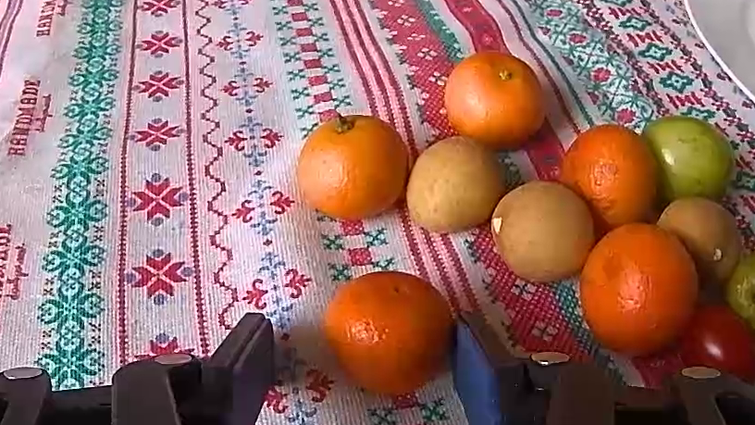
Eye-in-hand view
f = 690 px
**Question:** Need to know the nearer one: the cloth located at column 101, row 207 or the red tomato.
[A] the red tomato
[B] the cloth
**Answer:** [A]

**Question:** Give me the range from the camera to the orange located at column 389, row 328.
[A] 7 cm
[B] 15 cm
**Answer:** [B]

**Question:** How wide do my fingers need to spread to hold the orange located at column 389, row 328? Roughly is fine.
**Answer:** 3 cm

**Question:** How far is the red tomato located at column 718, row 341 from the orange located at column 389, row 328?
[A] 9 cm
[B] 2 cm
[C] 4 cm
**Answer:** [A]

